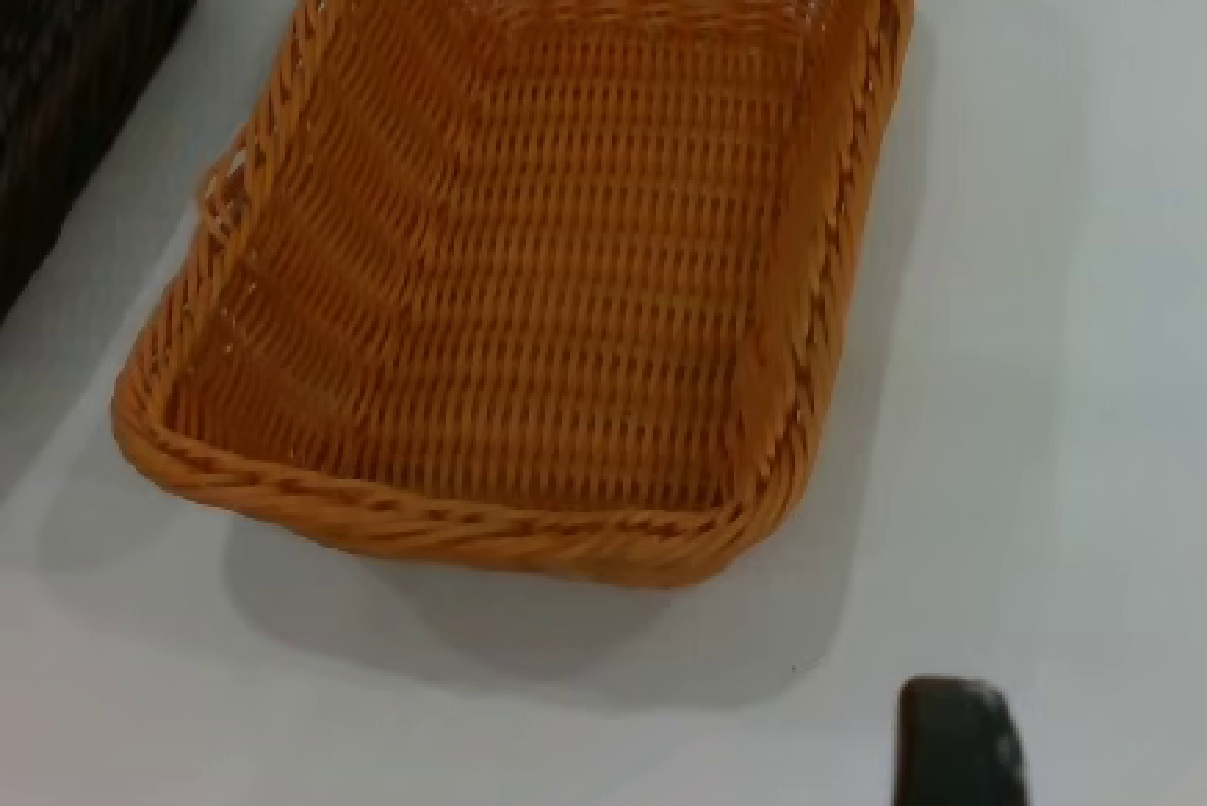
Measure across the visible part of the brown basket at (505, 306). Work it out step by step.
Physical size ≈ 18.9 cm
Edge pixels: (261, 103), (859, 234)
Size in pixels = √((859 − 261)² + (234 − 103)²) = 612 px
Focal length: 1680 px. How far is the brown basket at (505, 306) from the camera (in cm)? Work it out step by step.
Depth = focal length × physical size / size in pixels = 1680 × 18.9 / 612 = 51.9 cm
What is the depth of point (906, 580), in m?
0.504
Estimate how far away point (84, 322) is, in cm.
57.3
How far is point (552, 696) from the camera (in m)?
0.493
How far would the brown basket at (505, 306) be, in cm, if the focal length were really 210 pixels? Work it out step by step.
Depth = focal length × physical size / size in pixels = 210 × 18.9 / 612 = 6.5 cm
